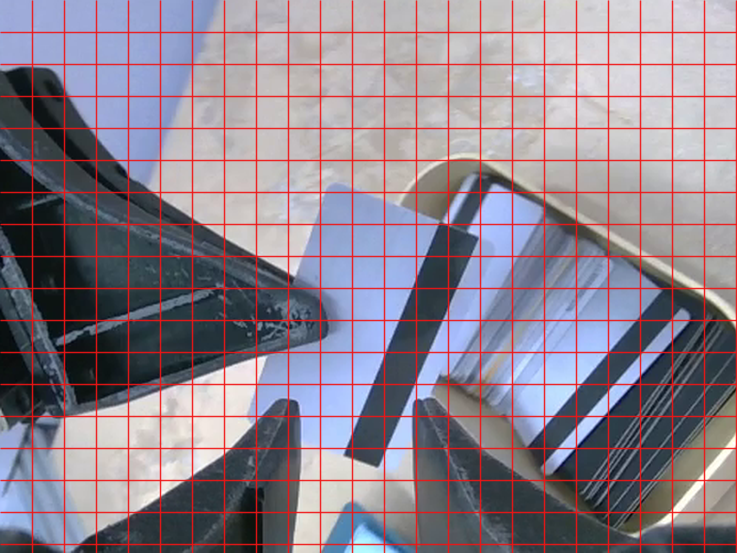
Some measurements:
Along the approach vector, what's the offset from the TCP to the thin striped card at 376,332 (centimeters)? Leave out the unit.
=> 5.0
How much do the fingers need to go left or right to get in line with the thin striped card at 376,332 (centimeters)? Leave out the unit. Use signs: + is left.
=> -0.6
